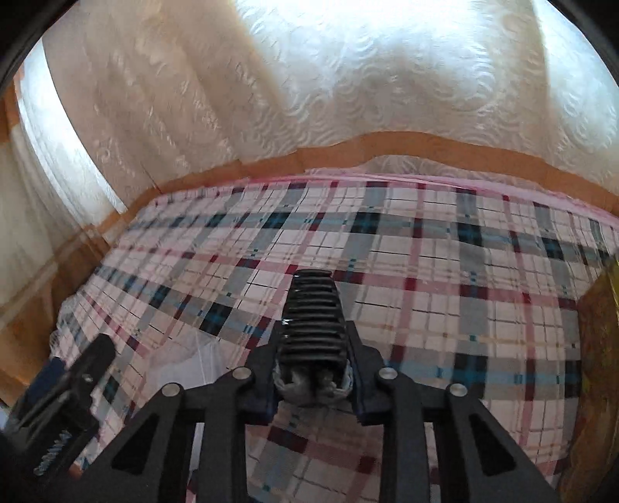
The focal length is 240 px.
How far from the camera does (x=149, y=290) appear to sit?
205 millimetres

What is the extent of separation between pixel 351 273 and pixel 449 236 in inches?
3.17

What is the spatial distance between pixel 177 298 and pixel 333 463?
0.178m

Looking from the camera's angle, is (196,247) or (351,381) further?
(196,247)

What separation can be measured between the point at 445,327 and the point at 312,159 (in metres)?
0.213

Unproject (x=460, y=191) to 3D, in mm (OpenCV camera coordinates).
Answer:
(136, -69, 179)

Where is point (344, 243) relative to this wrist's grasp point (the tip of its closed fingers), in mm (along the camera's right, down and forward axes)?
(23, -54, 48)

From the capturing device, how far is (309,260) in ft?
0.575

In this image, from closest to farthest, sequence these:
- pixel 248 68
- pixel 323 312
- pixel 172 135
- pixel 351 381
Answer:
pixel 351 381 < pixel 323 312 < pixel 248 68 < pixel 172 135

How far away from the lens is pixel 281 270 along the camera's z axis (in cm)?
17.6

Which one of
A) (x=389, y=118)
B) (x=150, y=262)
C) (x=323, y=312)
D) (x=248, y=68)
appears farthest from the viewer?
(x=150, y=262)

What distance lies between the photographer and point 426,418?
63 millimetres

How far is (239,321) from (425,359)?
0.119 metres

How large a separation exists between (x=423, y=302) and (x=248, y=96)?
0.249 metres

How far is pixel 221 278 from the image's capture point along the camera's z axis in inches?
7.37

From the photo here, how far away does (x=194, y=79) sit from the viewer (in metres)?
0.182

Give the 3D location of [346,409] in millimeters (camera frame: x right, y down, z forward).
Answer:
(17, 71, 103)

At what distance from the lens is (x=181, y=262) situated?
219mm

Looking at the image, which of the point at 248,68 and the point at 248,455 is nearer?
the point at 248,455

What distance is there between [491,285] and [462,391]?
9.2 cm

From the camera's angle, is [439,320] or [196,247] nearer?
[439,320]

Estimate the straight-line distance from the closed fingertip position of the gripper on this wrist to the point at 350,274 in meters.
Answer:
0.049

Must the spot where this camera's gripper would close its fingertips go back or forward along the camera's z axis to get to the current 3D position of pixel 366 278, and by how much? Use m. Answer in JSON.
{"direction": "forward", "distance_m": 0.023}

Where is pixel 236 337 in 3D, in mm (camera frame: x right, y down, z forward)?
(-50, 47, 146)

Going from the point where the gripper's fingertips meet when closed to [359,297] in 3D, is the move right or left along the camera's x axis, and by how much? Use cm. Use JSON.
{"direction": "right", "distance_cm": 2.8}

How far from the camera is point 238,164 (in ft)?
0.931

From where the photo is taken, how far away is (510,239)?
0.446 ft
